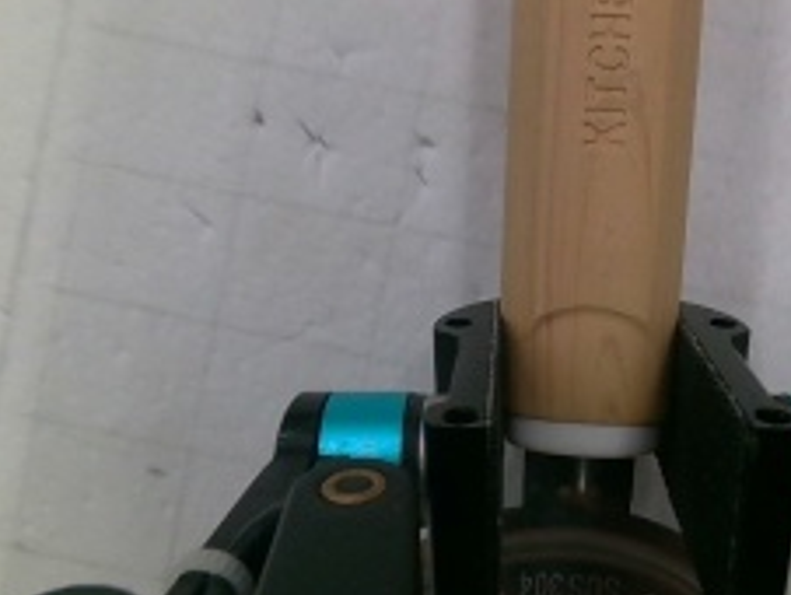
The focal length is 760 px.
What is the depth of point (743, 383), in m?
0.072
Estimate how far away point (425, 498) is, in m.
0.075
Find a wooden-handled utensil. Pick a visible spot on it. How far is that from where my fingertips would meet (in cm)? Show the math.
Where the fingertips would meet: pixel (576, 379), depth ≈ 11.4 cm
Wooden-handled utensil: pixel (600, 120), depth ≈ 7.6 cm
Ahead = object depth − fingertip depth = 7.6 − 11.4 = -3.8 cm
Right of the fingertips ≈ -0.1 cm
Down from the fingertips ≈ -2.8 cm
Straight-line distance = √(ahead² + right² + down²) = √((-3.8)² + (-0.1)² + (-2.8)²) = 4.7 cm
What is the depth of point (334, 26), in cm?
11.2
